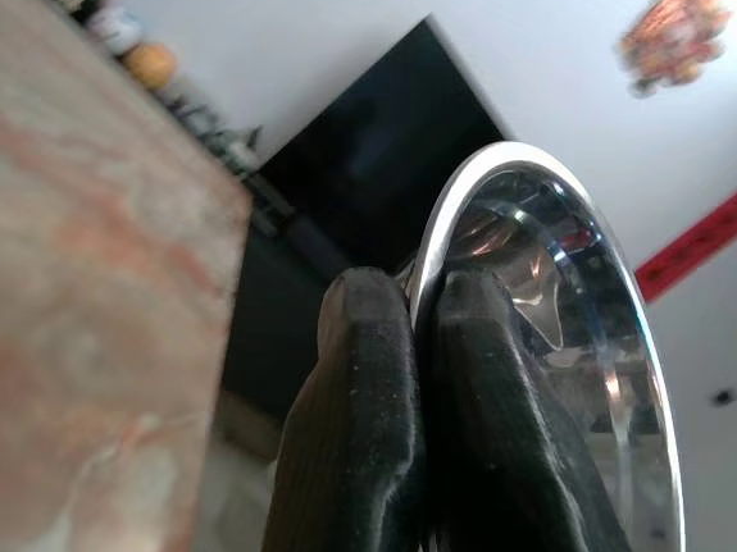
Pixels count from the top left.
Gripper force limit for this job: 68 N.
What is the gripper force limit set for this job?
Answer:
The gripper force limit is 68 N.
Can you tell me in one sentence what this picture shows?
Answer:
A gripper with two dark fingers holds a shiny metal bowl by its rim beside a pinkish marbled surface, with a large dark rectangular panel, a white wall and red decorations blurred in the background.
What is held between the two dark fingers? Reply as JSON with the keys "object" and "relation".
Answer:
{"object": "rim of a shiny metal bowl", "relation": "between the two dark fingers"}
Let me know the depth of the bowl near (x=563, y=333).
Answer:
18.1 cm
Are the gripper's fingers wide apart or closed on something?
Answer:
Closed on a rim
